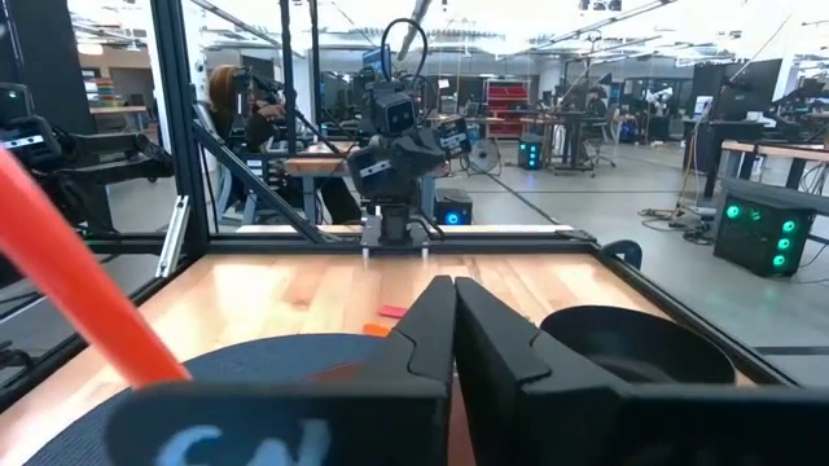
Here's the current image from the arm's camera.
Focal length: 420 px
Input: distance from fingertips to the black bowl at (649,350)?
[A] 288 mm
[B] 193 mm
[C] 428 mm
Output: C
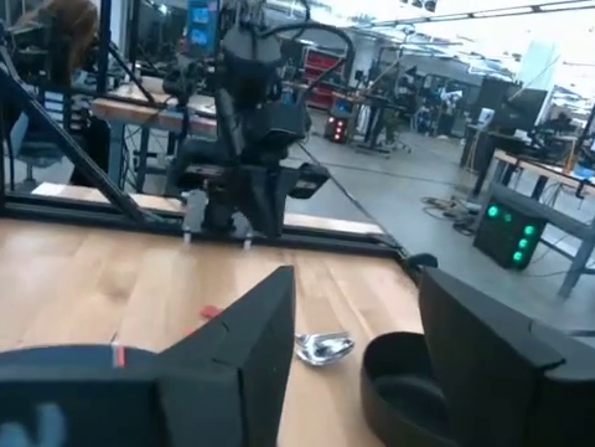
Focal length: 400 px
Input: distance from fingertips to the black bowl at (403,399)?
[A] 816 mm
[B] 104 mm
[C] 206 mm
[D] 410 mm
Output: D
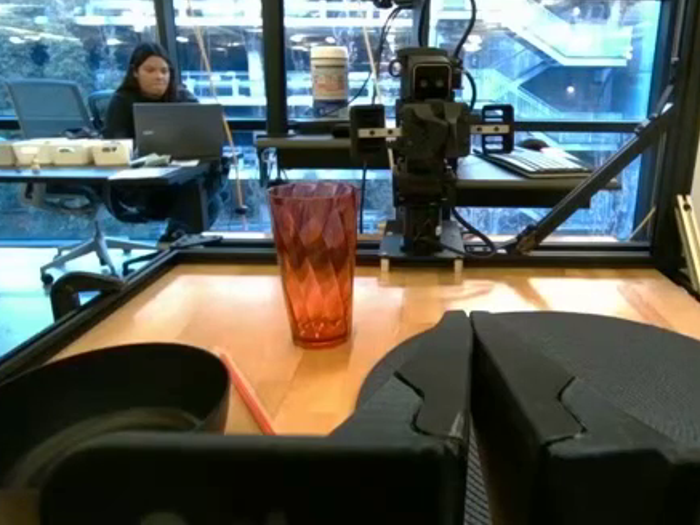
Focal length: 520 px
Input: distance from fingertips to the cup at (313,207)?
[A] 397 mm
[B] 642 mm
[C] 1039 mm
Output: A
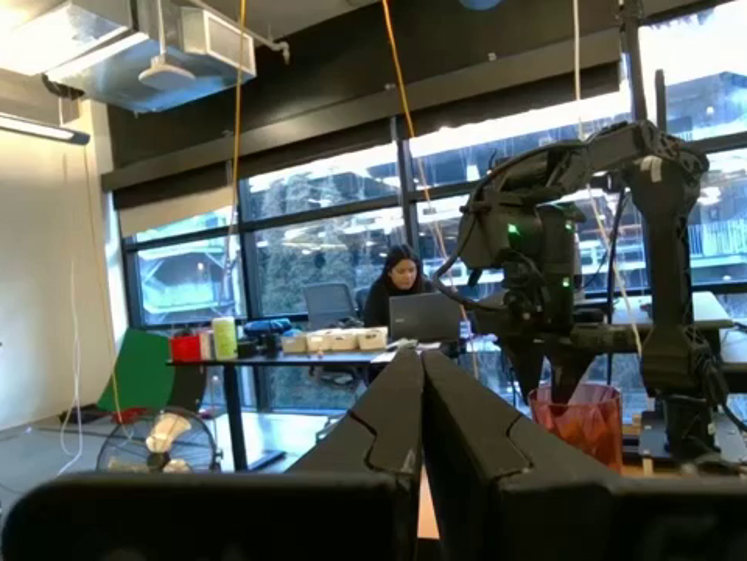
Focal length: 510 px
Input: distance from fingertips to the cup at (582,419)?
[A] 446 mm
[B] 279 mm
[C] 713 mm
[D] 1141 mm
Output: A
